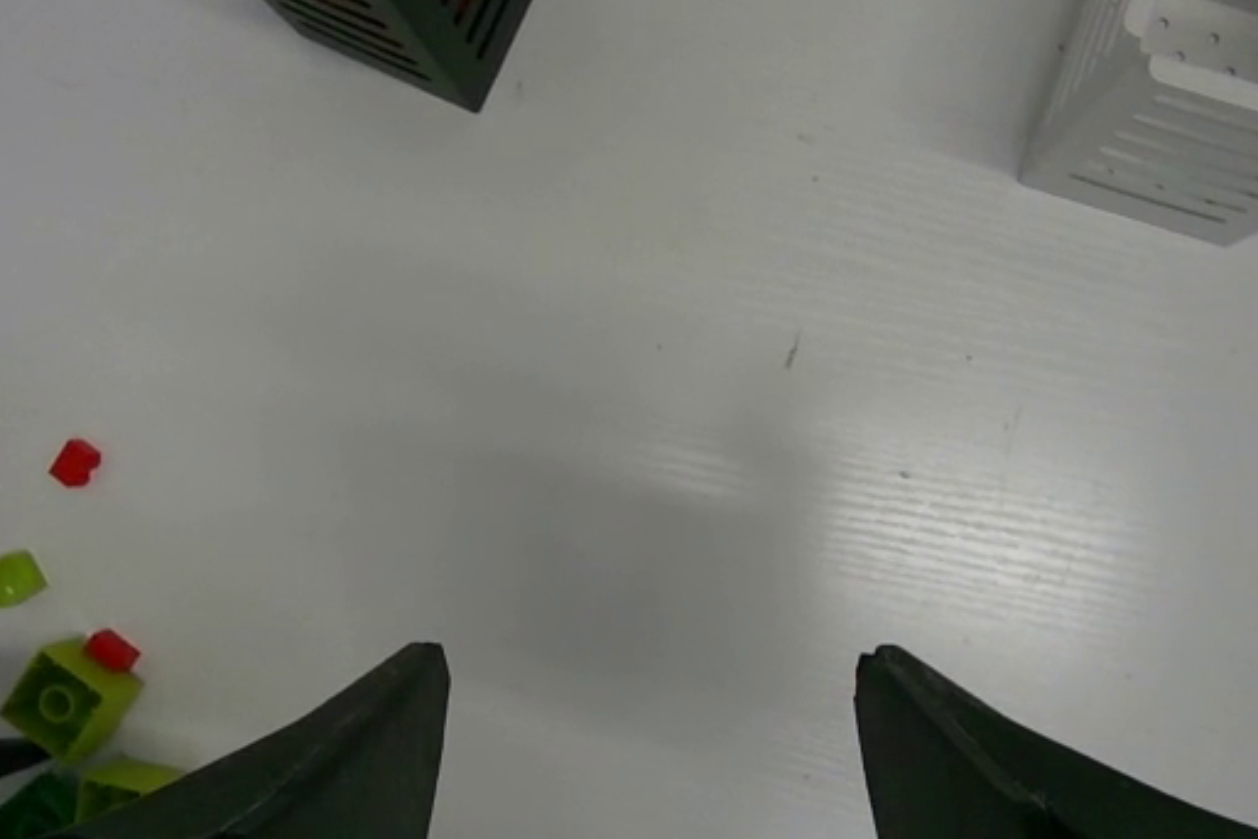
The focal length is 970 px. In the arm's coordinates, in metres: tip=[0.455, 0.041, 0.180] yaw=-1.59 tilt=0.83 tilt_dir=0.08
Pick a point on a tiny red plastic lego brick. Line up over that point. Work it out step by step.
Tiny red plastic lego brick: pixel (74, 467)
Going straight down, the gripper lands at: (712, 563)
Offset right in the image: about -0.238 m
Offset up in the image: about 0.035 m
Image right, in the arm's axes = (cos(yaw), sin(yaw)) = (cos(-1.59), sin(-1.59)) = (-0.019, -1.000)
Image up, in the arm's axes = (-sin(yaw), cos(yaw)) = (1.000, -0.019)
Move = offset right * image right + offset up * image up = -0.238 * (-0.019, -1.000) + 0.035 * (1.000, -0.019) = (0.040, 0.237) m
Goal = tip + move = (0.455, 0.041) + (0.040, 0.237) = (0.495, 0.278) m
Distance to move = sqrt(0.040^2 + 0.237^2) = 0.240 m
Already lined up (within 0.02 m)? 0.240 >= 0.02, so no
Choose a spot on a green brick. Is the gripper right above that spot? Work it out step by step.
Green brick: pixel (69, 705)
Going straight down, the gripper lands at: (712, 563)
Offset right in the image: about -0.234 m
Offset up in the image: about -0.052 m
Image right, in the arm's axes = (cos(yaw), sin(yaw)) = (cos(-1.59), sin(-1.59)) = (-0.019, -1.000)
Image up, in the arm's axes = (-sin(yaw), cos(yaw)) = (1.000, -0.019)
Move = offset right * image right + offset up * image up = -0.234 * (-0.019, -1.000) + (-0.052) * (1.000, -0.019) = (-0.048, 0.235) m
Goal = tip + move = (0.455, 0.041) + (-0.048, 0.235) = (0.407, 0.276) m
Distance to move = sqrt((-0.048)^2 + 0.235^2) = 0.240 m
Lined up (within 0.02 m)? 0.240 >= 0.02, so no
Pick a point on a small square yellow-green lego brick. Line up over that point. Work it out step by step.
Small square yellow-green lego brick: pixel (8, 582)
Going straight down, the gripper lands at: (712, 563)
Offset right in the image: about -0.263 m
Offset up in the image: about -0.007 m
Image right, in the arm's axes = (cos(yaw), sin(yaw)) = (cos(-1.59), sin(-1.59)) = (-0.019, -1.000)
Image up, in the arm's axes = (-sin(yaw), cos(yaw)) = (1.000, -0.019)
Move = offset right * image right + offset up * image up = -0.263 * (-0.019, -1.000) + (-0.007) * (1.000, -0.019) = (-0.002, 0.263) m
Goal = tip + move = (0.455, 0.041) + (-0.002, 0.263) = (0.453, 0.304) m
Distance to move = sqrt((-0.002)^2 + 0.263^2) = 0.263 m
Already lined up (within 0.02 m)? 0.263 >= 0.02, so no
